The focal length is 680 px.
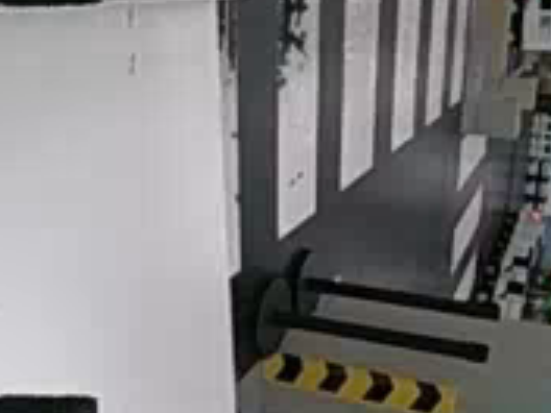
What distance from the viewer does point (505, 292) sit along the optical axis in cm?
949.2

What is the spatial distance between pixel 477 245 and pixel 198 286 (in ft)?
28.41

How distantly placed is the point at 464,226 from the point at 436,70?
300.2 centimetres

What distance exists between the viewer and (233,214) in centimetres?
241.5

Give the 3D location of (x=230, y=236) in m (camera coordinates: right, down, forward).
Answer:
(-0.150, 0.104, 2.427)

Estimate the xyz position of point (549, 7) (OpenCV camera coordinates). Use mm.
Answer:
(3545, -2577, 8388)

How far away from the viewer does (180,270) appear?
67.8 centimetres

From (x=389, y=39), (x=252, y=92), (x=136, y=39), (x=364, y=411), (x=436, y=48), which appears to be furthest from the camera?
(x=436, y=48)

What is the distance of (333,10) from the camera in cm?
300.6

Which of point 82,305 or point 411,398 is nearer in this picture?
point 82,305

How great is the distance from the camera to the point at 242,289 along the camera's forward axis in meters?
2.57

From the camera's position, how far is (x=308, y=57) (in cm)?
281.5

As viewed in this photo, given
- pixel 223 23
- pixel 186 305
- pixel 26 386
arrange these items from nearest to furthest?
pixel 26 386 → pixel 186 305 → pixel 223 23

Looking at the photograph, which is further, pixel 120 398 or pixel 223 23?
pixel 223 23

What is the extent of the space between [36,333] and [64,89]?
0.583 ft

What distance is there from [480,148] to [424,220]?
281.3 centimetres

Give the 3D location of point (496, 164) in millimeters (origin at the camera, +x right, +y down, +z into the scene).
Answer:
(3281, -628, 9753)

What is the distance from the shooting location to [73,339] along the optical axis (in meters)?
0.55

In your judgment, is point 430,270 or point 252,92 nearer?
point 252,92

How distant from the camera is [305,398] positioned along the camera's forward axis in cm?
284.4

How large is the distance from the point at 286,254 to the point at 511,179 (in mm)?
10919

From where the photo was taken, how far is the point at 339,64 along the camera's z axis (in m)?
3.15

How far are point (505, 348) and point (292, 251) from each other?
1.03 m
